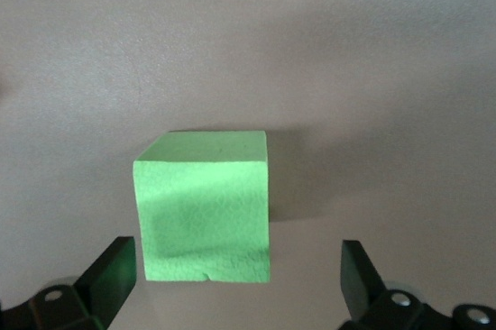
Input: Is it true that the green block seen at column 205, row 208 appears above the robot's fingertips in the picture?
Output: yes
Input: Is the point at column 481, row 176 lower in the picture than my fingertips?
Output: no
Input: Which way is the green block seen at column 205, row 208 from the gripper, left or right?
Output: left
